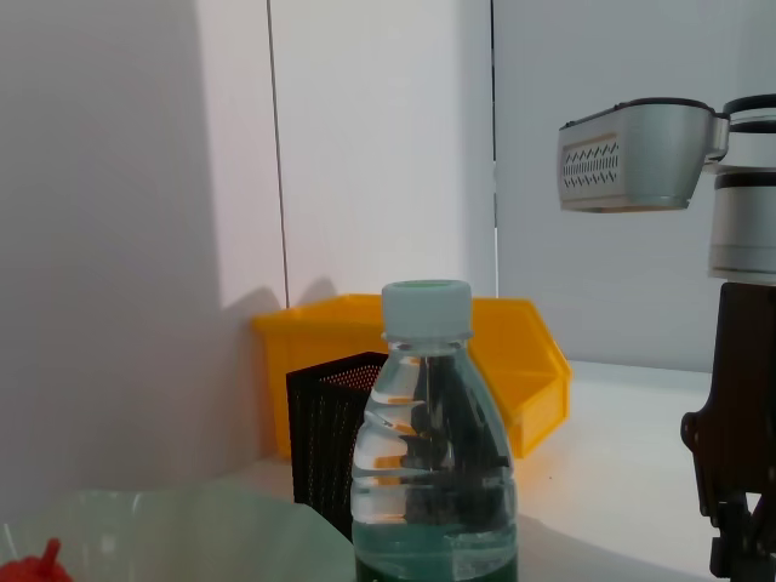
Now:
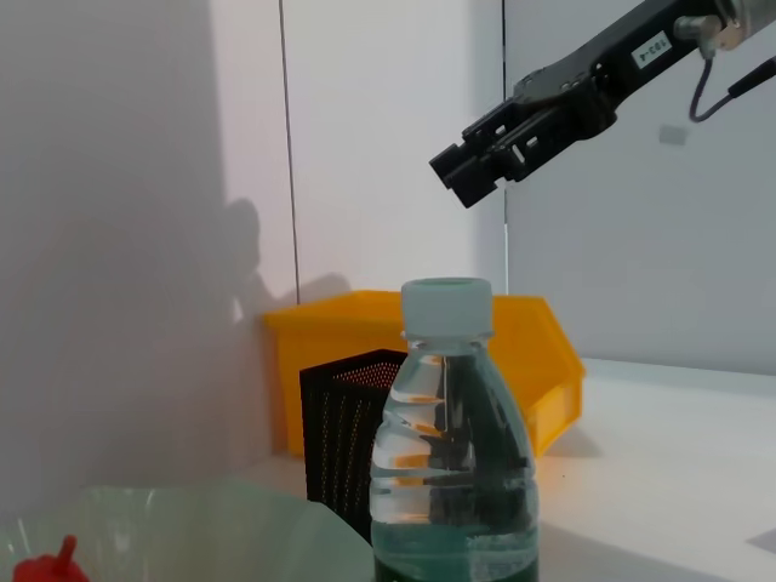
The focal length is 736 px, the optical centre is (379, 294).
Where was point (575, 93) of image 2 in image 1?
moved
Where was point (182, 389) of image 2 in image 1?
[169, 393]
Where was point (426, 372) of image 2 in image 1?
[406, 373]
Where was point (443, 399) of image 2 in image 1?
[424, 400]
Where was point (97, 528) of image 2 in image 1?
[83, 530]
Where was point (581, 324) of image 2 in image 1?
[569, 327]
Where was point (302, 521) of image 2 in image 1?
[287, 523]
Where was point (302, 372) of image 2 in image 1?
[289, 376]
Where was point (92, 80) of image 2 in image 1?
[79, 85]
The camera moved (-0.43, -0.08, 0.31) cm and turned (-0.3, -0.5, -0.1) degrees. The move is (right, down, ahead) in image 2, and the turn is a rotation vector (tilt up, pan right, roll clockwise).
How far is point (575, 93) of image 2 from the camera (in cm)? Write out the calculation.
In image 1: it moved, so can't triangulate
Depth ≈ 41.9 cm
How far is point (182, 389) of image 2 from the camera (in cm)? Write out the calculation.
In image 1: (169, 393)
Lens distortion: small
Corrected for the turn = (169, 393) rotated by (0.3, 0.5, 0.1) degrees = (176, 388)
Disparity in x = 176 − 182 = -6 px, too small to triangulate
Depth ≈ 53.1 cm
